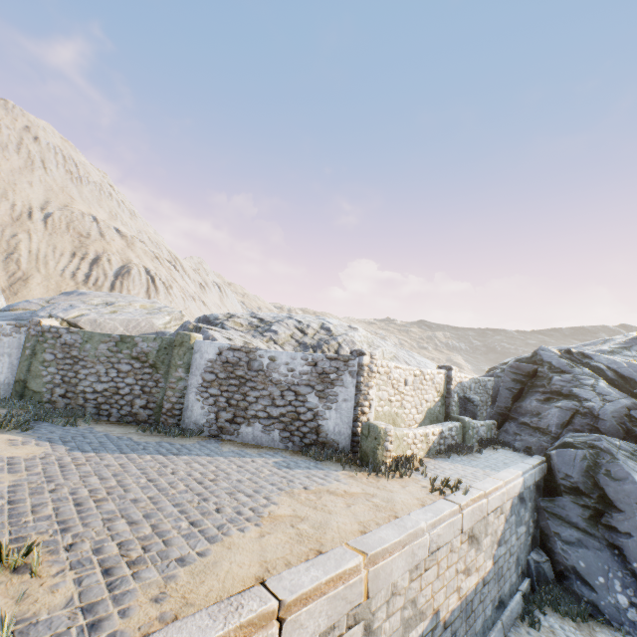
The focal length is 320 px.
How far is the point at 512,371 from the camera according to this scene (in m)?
15.6

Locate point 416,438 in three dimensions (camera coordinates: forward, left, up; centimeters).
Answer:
(1014, -312, -382)

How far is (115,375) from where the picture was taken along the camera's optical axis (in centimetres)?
1106

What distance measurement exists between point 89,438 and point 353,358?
7597 millimetres

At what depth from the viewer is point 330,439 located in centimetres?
945

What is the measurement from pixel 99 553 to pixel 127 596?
0.95m

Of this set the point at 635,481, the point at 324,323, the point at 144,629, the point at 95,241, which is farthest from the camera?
the point at 95,241

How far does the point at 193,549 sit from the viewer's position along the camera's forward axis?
4.19 metres

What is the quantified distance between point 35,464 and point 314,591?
6.33 m

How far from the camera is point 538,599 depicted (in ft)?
28.8

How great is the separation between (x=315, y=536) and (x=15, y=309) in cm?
2020

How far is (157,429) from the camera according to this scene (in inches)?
384

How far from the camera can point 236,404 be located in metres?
10.1

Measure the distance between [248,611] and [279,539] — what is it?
160cm

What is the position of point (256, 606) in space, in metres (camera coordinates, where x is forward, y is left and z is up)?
(3.17, 0.62, -2.87)

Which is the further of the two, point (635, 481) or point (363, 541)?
point (635, 481)

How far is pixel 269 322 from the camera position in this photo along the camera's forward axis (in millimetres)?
21281

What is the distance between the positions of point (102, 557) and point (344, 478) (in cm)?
506

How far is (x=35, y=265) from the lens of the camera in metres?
35.3

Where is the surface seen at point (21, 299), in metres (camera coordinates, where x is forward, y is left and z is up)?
(30.33, 28.29, 1.85)

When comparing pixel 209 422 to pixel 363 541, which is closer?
pixel 363 541

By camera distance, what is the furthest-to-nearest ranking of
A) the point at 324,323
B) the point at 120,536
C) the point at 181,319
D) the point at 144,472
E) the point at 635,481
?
the point at 324,323
the point at 181,319
the point at 635,481
the point at 144,472
the point at 120,536

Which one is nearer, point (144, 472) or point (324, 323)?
point (144, 472)
